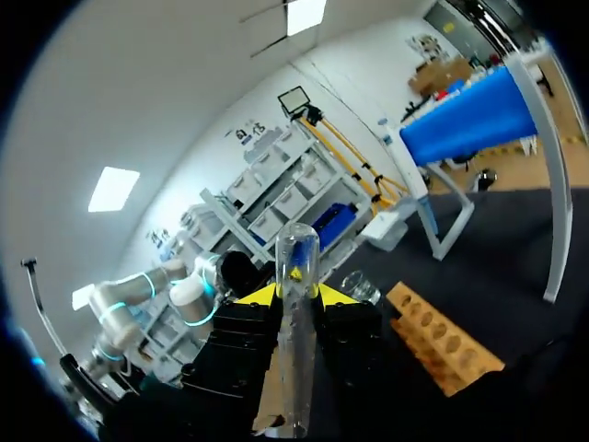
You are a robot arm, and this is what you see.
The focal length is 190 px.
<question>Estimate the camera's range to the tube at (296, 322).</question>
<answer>The depth is 9.9 centimetres.</answer>
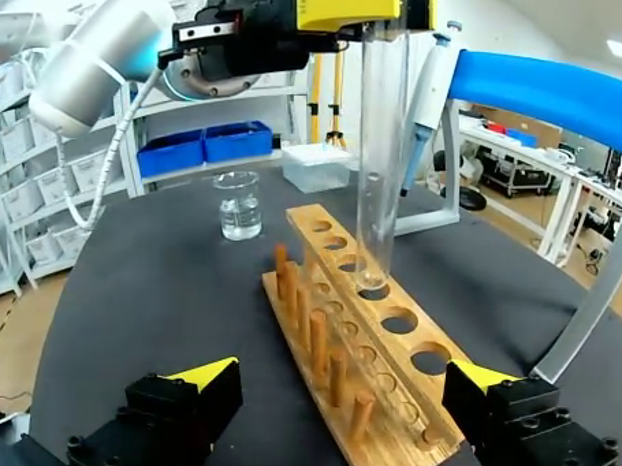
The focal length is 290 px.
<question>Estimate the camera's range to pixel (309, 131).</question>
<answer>The depth is 175.5 centimetres.</answer>
